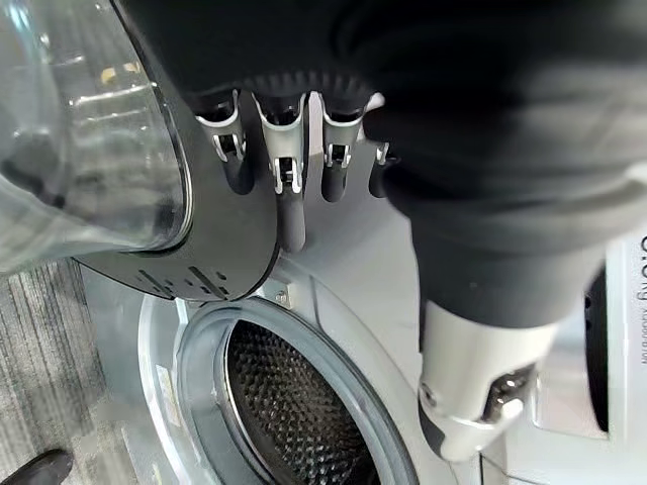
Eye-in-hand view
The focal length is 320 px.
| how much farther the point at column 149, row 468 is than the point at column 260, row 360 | 0.138 metres. |
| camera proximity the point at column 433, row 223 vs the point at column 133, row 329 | The point at column 433, row 223. |
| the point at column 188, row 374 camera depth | 0.484 metres. |
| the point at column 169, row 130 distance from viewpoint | 0.201 metres. |
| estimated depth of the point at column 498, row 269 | 0.066 metres. |
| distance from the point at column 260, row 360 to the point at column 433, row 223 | 0.455 metres. |
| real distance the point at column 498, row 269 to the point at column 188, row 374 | 0.517 metres. |
